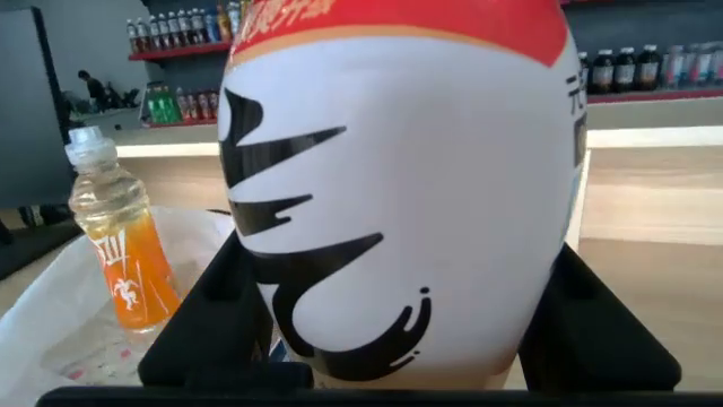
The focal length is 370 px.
From this vantage point, how far off is the point at [259, 296]? [millimeters]
85 mm.
What is the true 3D distance from the point at [259, 296] to the point at [693, 221]? [millimeters]
551 mm.
How far off is the point at [358, 182] from whoever took this picture? [millimeters]
60 mm.
Camera distance of the point at [277, 245]? [millimeters]
69 mm.
What's the distance to the point at [142, 42] from the camera position? [millimeters]
1844 mm.
Distance from camera: which is greater, the point at [113, 71] or the orange bottle at pixel [113, 244]?
The point at [113, 71].
Find the distance between the orange bottle at pixel [113, 244] and the point at [113, 71]. [millimeters]
3267 mm.
